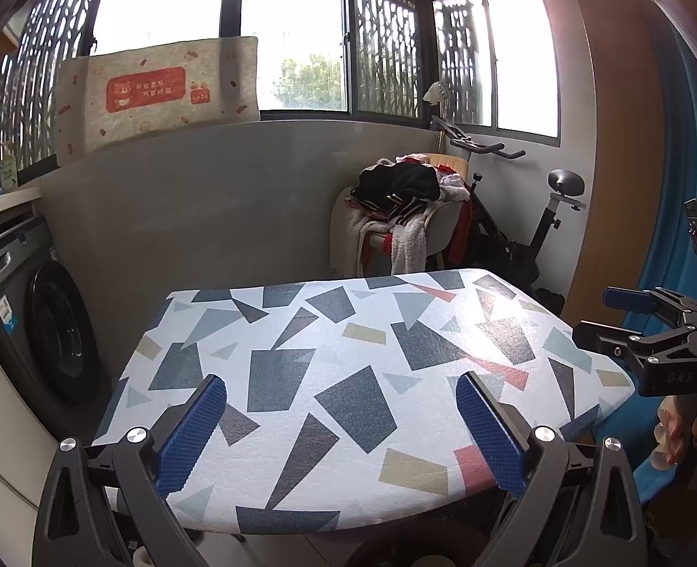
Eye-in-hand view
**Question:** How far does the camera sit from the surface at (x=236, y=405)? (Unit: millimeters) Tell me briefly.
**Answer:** The range from the camera to the surface at (x=236, y=405) is 379 mm.

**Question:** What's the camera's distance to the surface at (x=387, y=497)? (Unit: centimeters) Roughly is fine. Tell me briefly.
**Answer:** The surface at (x=387, y=497) is at a depth of 26 cm.

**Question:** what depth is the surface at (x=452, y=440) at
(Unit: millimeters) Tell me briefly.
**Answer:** The surface at (x=452, y=440) has a depth from the camera of 322 mm.

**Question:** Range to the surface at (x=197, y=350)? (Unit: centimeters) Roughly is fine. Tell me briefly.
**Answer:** The camera sees the surface at (x=197, y=350) at a depth of 49 cm.

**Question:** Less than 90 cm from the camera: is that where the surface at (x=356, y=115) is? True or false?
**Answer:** false

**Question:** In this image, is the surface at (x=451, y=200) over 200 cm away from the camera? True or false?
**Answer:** false

